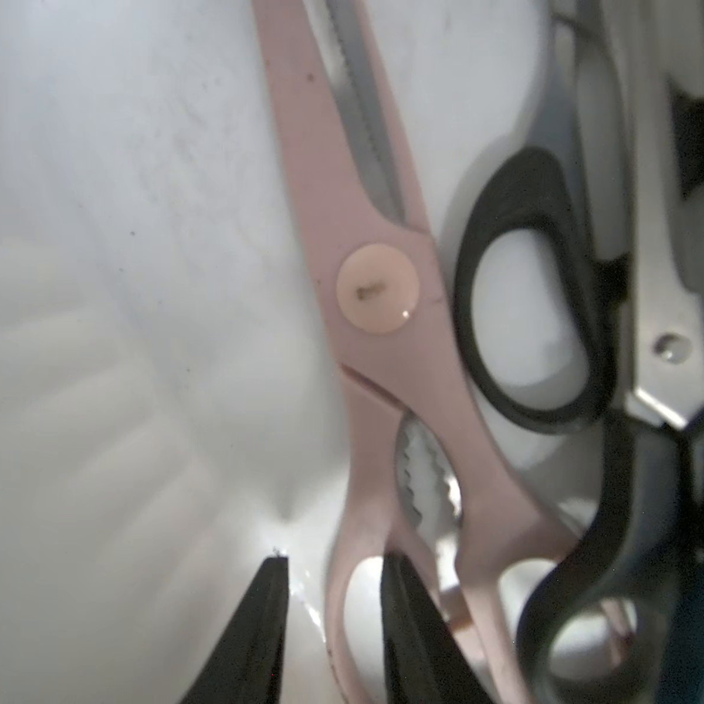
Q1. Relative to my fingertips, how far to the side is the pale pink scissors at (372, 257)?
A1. right: 0.7 cm

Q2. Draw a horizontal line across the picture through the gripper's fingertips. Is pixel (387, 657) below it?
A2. yes

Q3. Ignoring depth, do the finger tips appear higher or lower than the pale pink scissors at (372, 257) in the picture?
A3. lower

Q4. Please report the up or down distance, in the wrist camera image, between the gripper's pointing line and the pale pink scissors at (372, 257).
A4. up: 6.8 cm

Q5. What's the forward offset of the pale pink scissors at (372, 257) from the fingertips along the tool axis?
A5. about 1.6 cm

